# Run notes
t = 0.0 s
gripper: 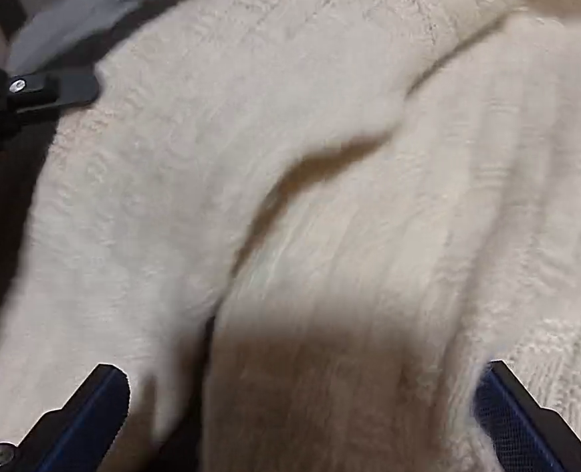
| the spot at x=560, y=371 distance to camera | 3.9in |
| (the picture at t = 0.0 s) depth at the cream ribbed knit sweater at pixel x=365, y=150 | 6.6in |
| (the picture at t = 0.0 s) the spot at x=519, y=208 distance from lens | 5.2in |
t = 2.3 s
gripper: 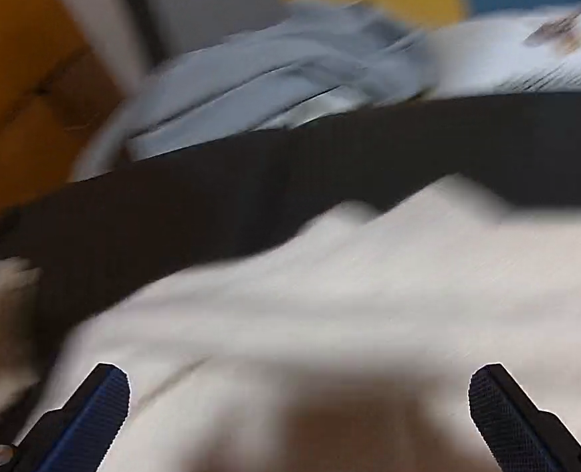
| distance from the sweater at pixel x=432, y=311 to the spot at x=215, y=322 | 5.9in |
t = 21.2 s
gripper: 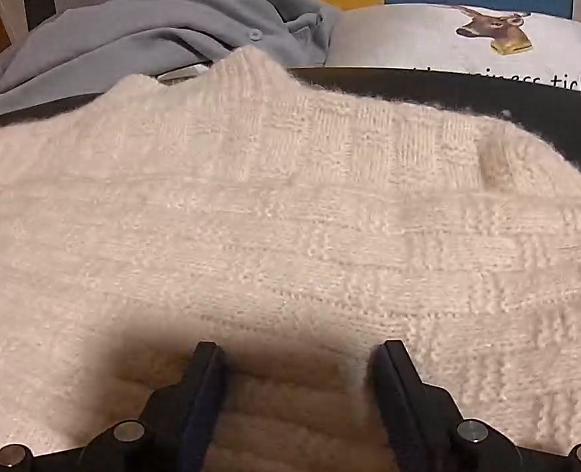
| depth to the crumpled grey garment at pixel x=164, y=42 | 20.8in |
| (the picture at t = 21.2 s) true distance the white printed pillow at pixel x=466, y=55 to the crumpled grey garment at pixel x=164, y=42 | 16.1in |
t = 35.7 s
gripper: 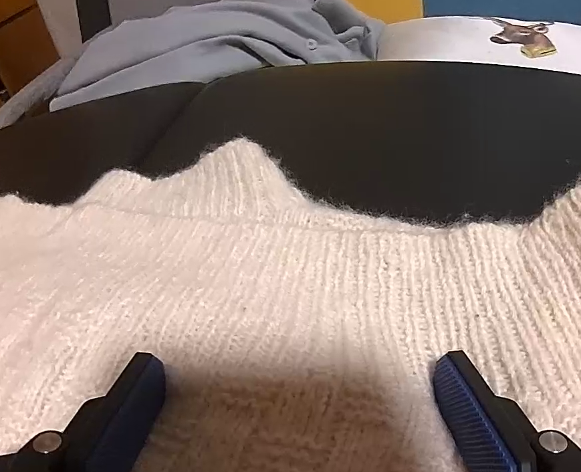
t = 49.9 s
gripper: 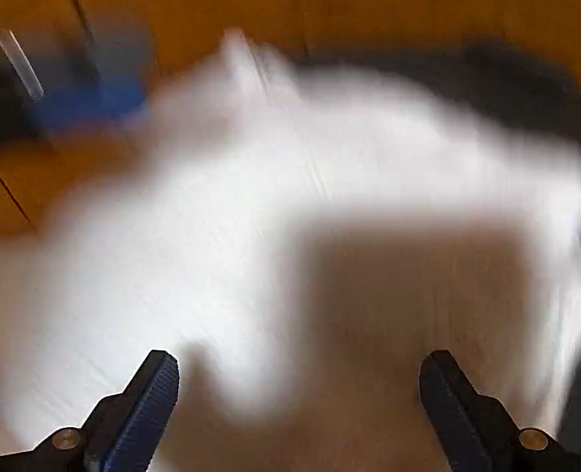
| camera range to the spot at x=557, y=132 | 13.3in |
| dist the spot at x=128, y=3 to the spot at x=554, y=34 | 28.8in |
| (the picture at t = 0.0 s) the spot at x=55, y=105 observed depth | 6.7in |
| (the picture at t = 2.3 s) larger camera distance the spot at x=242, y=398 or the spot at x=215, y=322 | the spot at x=215, y=322 |
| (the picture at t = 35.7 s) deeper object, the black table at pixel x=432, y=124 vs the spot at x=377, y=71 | the spot at x=377, y=71 |
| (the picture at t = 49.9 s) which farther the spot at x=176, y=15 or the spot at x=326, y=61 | the spot at x=176, y=15 |
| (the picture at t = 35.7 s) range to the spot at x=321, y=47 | 24.8in |
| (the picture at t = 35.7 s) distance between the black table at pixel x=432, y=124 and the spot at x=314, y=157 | 3.1in |
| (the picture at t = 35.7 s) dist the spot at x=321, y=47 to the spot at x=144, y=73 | 11.7in |
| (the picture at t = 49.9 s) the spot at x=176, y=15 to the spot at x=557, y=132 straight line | 21.0in |
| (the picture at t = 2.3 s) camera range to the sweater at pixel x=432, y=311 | 8.6in |
